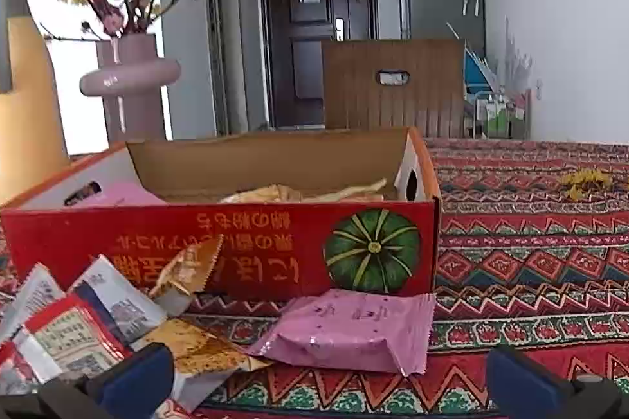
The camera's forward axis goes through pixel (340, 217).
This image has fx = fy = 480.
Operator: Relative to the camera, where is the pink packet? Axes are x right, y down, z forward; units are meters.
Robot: (0.013, 0.048, 0.236)
